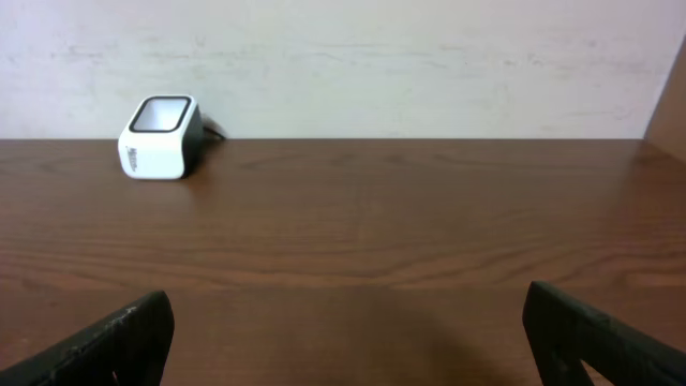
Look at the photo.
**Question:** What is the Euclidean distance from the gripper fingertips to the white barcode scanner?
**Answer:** I estimate 44.8 cm.

